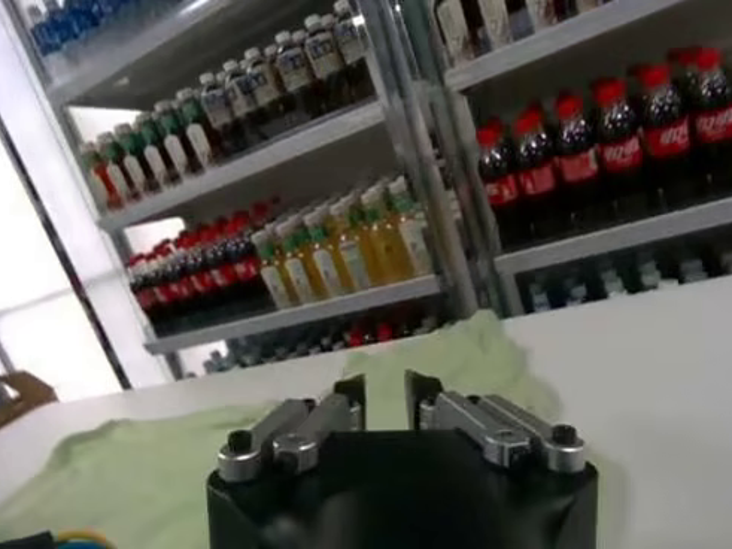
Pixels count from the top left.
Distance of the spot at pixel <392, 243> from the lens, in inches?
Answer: ~40.9 in.
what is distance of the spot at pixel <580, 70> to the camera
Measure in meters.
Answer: ~1.071 m.
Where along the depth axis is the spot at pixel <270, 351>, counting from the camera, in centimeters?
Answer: ~139.8 cm.
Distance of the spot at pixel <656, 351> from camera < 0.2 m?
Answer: No.
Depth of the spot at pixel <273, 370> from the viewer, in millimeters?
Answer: ~599 mm.
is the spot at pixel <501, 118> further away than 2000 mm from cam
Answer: No.
